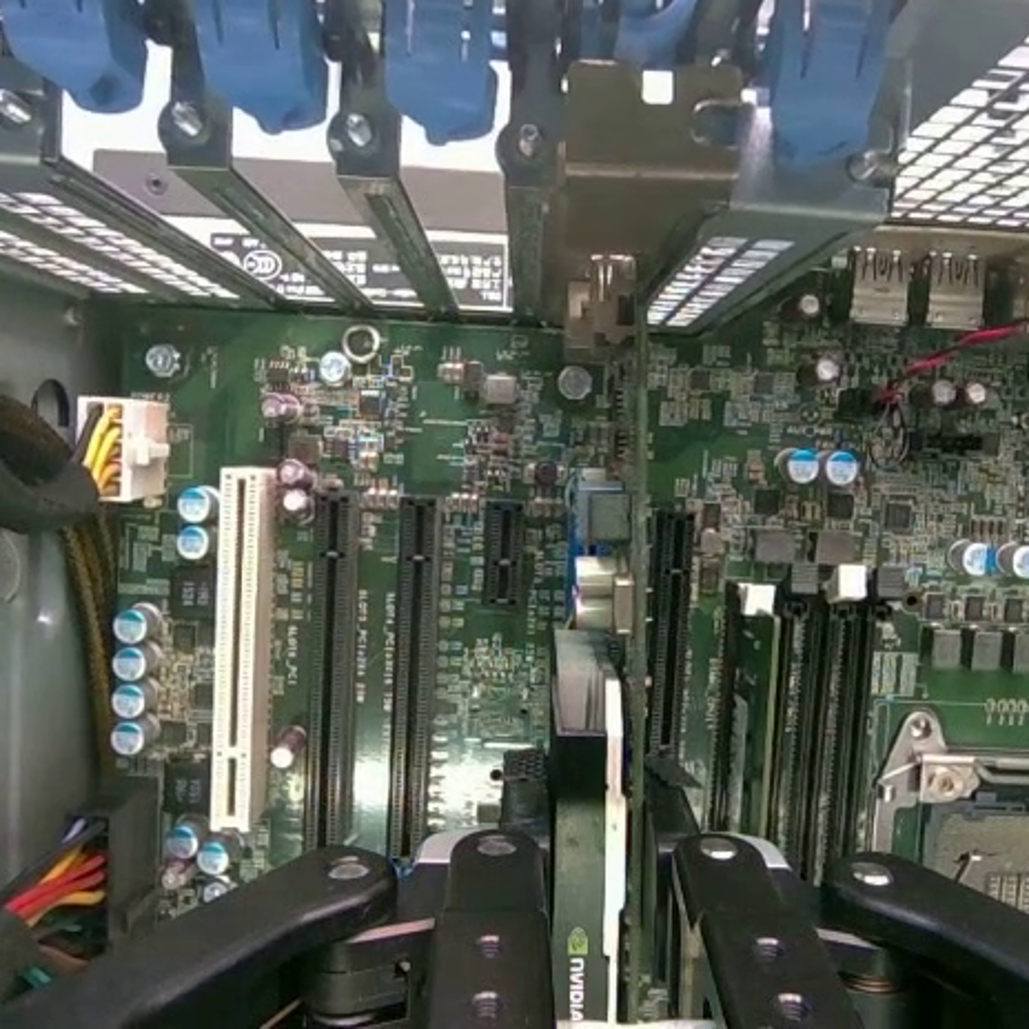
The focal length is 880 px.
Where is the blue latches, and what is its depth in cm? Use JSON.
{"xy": [444, 41], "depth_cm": 9.1}
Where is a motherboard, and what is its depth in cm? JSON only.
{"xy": [885, 542], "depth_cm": 21.8}
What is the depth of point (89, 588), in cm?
20.6
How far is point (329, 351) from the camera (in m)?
0.212
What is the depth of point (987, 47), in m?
0.100
